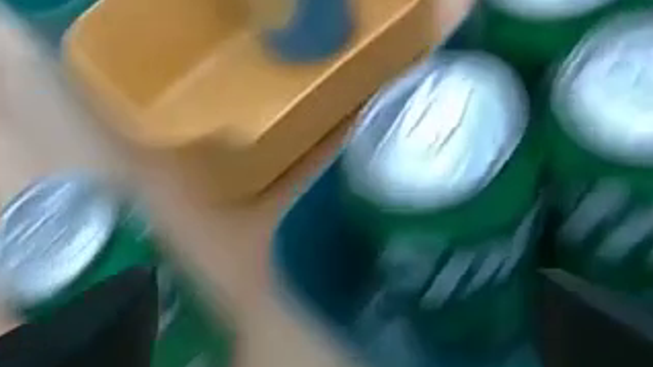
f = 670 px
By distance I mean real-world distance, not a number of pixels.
The vector from the spot at <21, 83> to the spot at <265, 58> has a length of 20.3 cm.
The camera is separated from the spot at <615, 13> by 23.2 cm.
The image puts the spot at <21, 83> at a depth of 49.2 cm.
